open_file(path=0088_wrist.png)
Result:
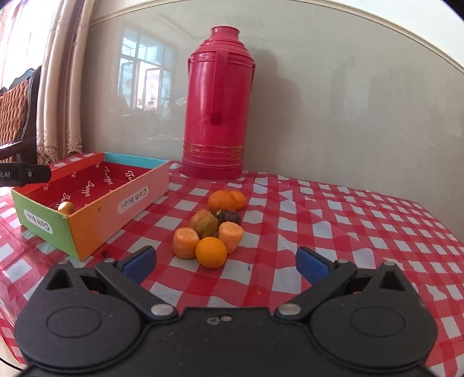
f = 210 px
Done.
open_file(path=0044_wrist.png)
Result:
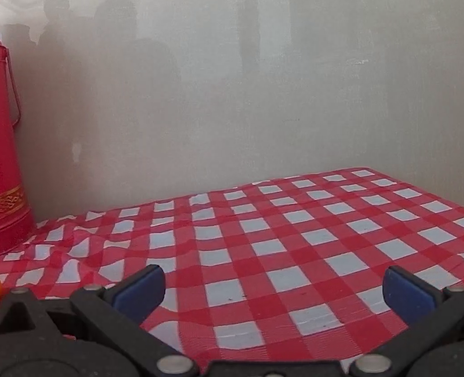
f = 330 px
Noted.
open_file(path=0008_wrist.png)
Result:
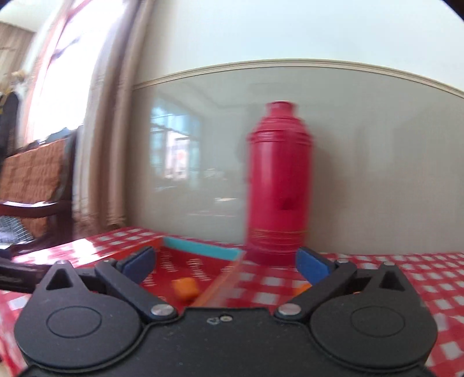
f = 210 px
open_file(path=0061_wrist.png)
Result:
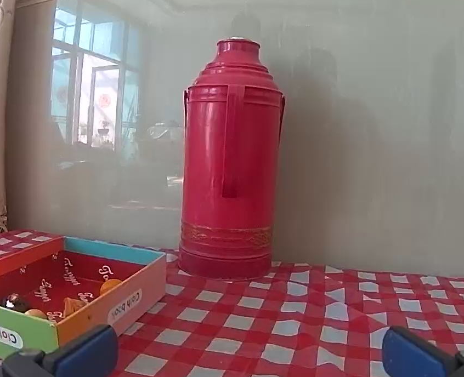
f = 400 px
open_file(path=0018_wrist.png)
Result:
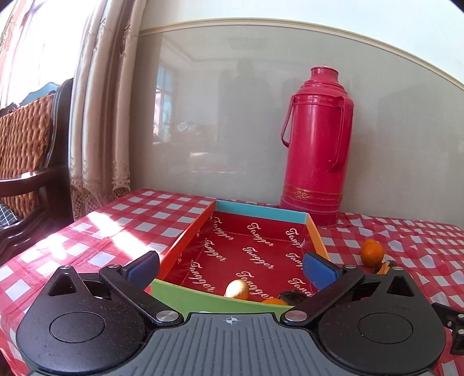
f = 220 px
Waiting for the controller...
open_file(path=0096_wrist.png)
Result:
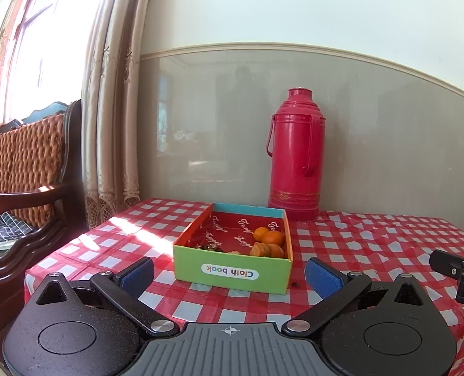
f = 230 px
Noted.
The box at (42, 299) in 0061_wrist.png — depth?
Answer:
46.4 centimetres
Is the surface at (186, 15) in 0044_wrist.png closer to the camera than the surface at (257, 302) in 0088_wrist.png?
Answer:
No
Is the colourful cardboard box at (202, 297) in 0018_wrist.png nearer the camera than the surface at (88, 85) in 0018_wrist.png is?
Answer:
Yes
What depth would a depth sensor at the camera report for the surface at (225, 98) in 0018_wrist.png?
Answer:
58.7 centimetres
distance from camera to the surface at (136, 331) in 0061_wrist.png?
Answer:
41.5 centimetres
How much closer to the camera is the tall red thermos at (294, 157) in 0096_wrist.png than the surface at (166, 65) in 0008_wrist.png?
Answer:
12.8 centimetres
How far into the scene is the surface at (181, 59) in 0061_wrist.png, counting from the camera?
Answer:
75.6 centimetres
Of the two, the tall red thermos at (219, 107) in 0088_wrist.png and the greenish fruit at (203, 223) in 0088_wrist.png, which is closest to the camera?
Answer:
The greenish fruit
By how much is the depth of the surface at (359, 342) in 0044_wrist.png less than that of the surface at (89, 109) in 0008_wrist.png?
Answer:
43.8 centimetres
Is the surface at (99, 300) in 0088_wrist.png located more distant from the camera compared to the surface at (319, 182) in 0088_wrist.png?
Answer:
No
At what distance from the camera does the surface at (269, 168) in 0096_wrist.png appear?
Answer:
74.6 centimetres
